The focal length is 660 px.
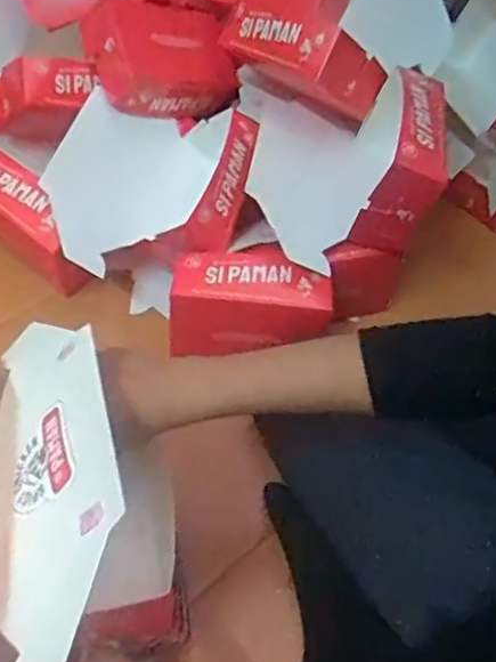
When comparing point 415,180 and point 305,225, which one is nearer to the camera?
point 415,180

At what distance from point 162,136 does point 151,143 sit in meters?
0.017

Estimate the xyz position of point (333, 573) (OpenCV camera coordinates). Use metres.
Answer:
(0.074, 0.209, 0.577)

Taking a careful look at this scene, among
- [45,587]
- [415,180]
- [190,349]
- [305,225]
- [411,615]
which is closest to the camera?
[45,587]

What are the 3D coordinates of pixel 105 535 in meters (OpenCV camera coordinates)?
(-0.083, 0.119, 0.389)

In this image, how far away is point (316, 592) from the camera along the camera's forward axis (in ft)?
1.892

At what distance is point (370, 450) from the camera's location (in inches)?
22.74

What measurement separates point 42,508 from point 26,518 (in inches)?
0.64

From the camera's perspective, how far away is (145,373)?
1.549 feet

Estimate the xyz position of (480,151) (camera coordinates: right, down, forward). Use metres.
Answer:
(0.307, -0.238, 0.858)

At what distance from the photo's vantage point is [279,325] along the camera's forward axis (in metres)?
0.703

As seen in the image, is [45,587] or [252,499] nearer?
[45,587]

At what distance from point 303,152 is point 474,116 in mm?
382

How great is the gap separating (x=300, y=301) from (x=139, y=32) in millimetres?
392

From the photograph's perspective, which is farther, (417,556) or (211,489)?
(211,489)

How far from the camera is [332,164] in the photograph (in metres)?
0.875

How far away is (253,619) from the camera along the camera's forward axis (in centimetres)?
61.5

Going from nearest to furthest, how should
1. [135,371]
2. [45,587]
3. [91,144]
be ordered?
[45,587]
[135,371]
[91,144]

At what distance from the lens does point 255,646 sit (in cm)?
60.2

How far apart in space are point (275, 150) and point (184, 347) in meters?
0.319

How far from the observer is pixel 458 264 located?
85.1 centimetres

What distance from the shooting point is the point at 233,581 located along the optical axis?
25.37 inches

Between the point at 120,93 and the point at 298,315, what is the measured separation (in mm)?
359
